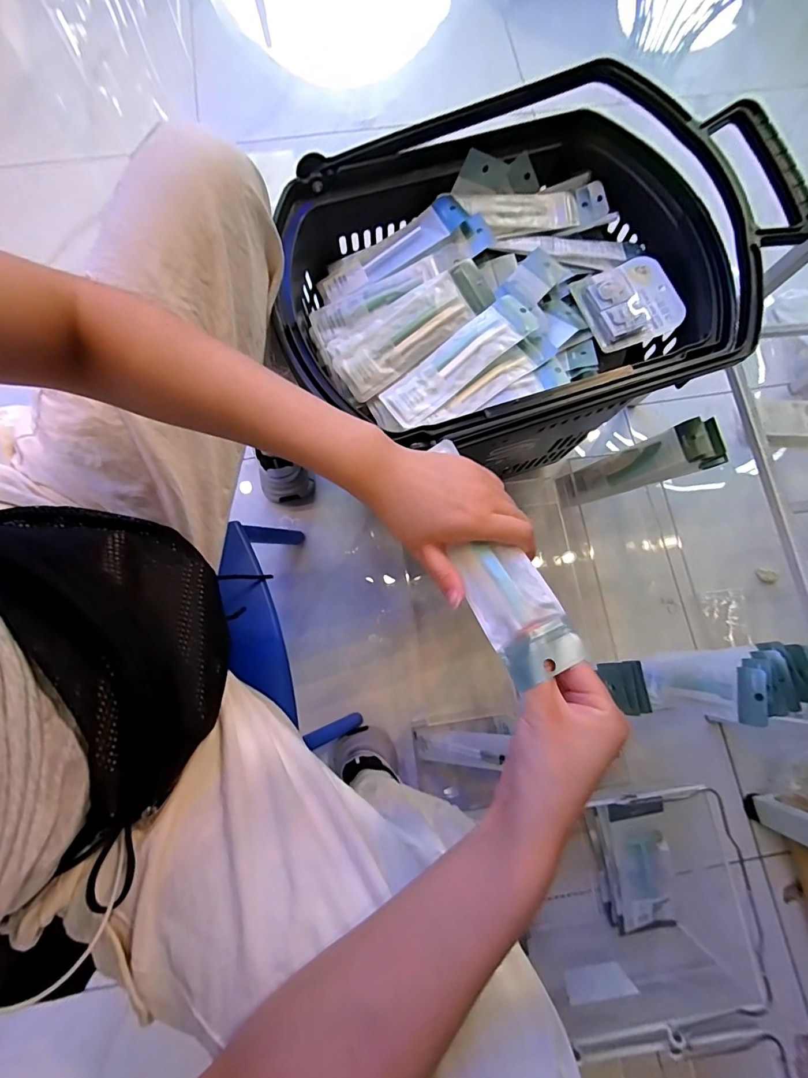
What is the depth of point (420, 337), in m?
0.484
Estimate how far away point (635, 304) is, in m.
0.509
